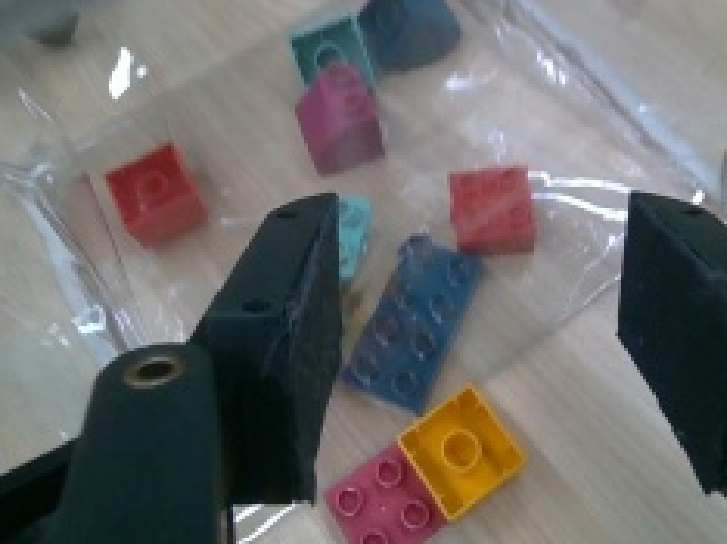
need width of the yellow brick at (x=461, y=446)
Use cm.
~3.3 centimetres
Estimate how far from the lens the pink brick at (x=383, y=505) is. Use cm.
~22.7 centimetres
